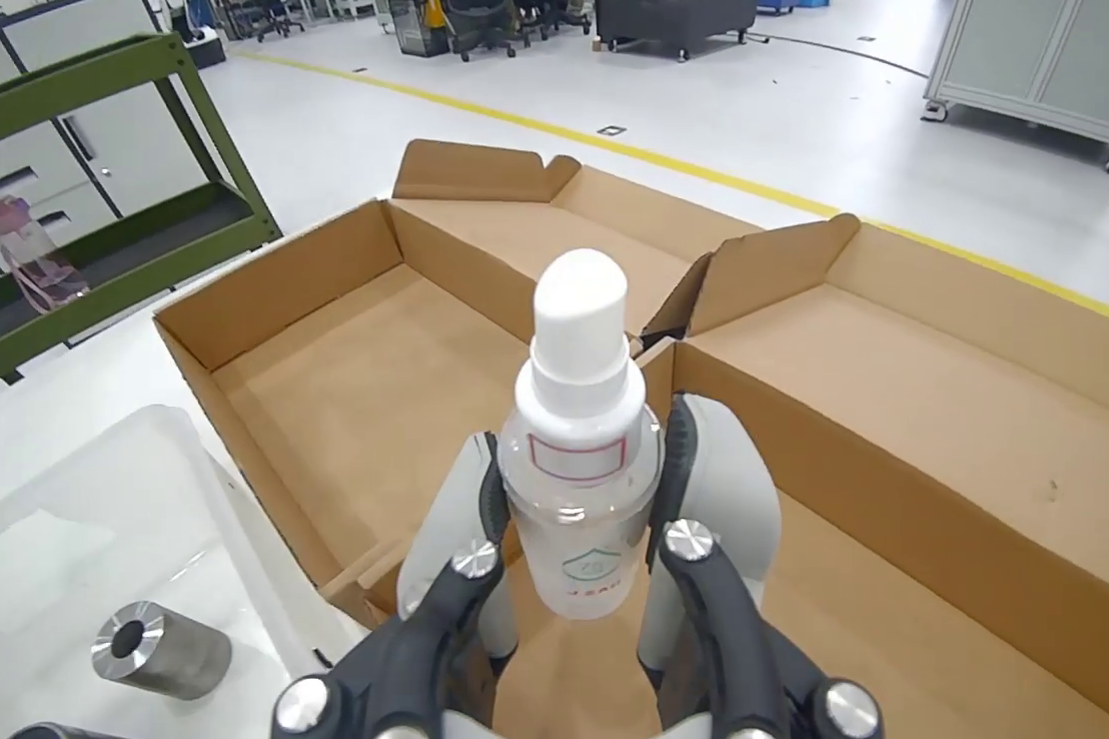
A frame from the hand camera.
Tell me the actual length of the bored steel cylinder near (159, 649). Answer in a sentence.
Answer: The real-world length of the bored steel cylinder near (159, 649) comes to approximately 2.4 inches.
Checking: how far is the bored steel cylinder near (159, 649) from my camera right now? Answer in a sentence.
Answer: The distance between the lens and the bored steel cylinder near (159, 649) is 8.4 inches.
